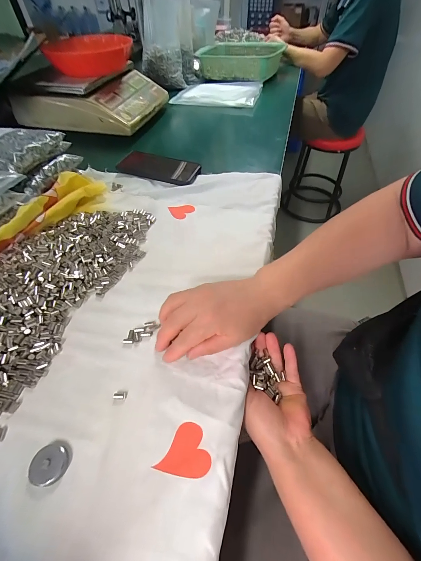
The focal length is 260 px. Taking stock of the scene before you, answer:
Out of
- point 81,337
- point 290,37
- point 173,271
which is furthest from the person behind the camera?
point 290,37

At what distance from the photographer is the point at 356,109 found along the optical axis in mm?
1244

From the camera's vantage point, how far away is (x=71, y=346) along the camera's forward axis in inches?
11.85

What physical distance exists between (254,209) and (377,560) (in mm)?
417

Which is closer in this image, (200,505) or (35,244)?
(200,505)

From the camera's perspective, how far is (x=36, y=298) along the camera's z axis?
1.058ft

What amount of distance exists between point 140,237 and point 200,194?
0.470 feet

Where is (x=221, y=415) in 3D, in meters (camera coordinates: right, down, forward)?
(0.010, 0.128, 0.245)

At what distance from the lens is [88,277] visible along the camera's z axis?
357 mm

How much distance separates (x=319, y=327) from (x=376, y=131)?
146.5 cm

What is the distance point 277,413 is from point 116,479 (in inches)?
6.31

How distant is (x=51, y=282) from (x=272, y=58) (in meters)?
0.996

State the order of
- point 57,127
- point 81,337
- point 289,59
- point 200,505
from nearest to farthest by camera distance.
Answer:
1. point 200,505
2. point 81,337
3. point 57,127
4. point 289,59

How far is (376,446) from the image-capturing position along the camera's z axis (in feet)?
0.868

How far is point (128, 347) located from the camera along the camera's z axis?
0.295m

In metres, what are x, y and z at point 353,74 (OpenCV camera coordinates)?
(0.608, -0.878, 1.088)

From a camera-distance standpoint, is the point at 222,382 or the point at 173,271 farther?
the point at 173,271

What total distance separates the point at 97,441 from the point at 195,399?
0.095 meters

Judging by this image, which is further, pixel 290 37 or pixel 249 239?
pixel 290 37

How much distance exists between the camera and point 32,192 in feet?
1.405

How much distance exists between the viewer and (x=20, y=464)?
229mm

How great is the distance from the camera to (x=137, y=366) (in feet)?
0.925

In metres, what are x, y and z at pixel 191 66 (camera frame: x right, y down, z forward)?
(-0.069, -0.789, 0.951)
